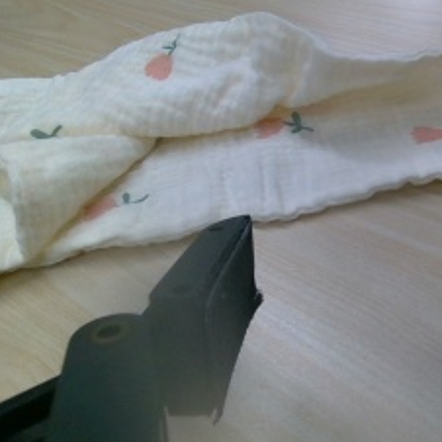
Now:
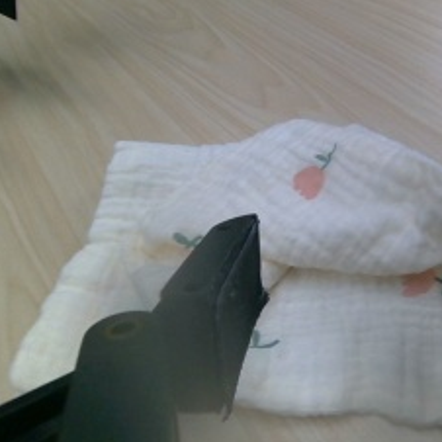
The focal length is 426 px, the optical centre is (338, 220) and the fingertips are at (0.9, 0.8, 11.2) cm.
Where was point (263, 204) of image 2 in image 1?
[117, 90]
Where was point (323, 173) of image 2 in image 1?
[171, 57]
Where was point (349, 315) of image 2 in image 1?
[212, 164]
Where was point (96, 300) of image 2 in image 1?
out of view
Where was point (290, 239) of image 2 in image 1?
[146, 108]
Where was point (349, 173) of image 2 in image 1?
[193, 51]
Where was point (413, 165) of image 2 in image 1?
[241, 22]
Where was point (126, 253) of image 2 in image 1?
out of view
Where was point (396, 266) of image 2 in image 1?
[244, 110]
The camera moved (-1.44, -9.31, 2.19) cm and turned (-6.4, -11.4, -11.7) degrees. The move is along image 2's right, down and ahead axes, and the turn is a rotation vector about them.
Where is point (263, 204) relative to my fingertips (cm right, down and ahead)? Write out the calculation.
In image 1: (117, 90)
Lens distortion: small
With the camera's turn undone = (117, 90) rotated by (6.4, 11.4, 11.7) degrees = (242, 15)
Shift in y = 15 − 204 = -189 px
Pixels from centre = 15 − 220 = -205 px
Depth = (focal length × move down − pixels from centre × move ahead) ÷ shift = (426 × (-9.31) − (-205) × 2.19) ÷ (-189) = (-3966.06 − (-448.95)) ÷ (-189) = -3517.11 ÷ (-189) = 18.6 cm
Right of the camera = (x − centre x) × depth ÷ focal length = (263 − 338) × 18.6 ÷ 426 = -3.3 cm
Down from the camera = (y − centre y) × depth ÷ focal length = (204 − 220) × 18.6 ÷ 426 = -0.7 cm
From the fingertips = (right, down, depth) − fingertips = (-3.3, -0.7, 18.6) − (0.9, 0.8, 11.2) = (-4.2, -1.5, 7.4) cm
Between the fingers? no
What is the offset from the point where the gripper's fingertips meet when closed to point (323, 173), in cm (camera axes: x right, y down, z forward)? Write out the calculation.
In image 1: (171, 57)
Lens distortion: small
With the camera's turn undone = (171, 57) rotated by (6.4, 11.4, 11.7) degrees = (297, -13)
Shift in y = -13 − 173 = -186 px
Pixels from centre = -13 − 220 = -233 px
Depth = (focal length × move down − pixels from centre × move ahead) ÷ shift = (426 × (-9.31) − (-233) × 2.19) ÷ (-186) = (-3966.06 − (-510.27)) ÷ (-186) = -3455.79 ÷ (-186) = 18.6 cm
Right of the camera = (x − centre x) × depth ÷ focal length = (323 − 338) × 18.6 ÷ 426 = -0.7 cm
Down from the camera = (y − centre y) × depth ÷ focal length = (173 − 220) × 18.6 ÷ 426 = -2.1 cm
From the fingertips = (right, down, depth) − fingertips = (-0.7, -2.1, 18.6) − (0.9, 0.8, 11.2) = (-1.6, -2.9, 7.4) cm
Between the fingers? no
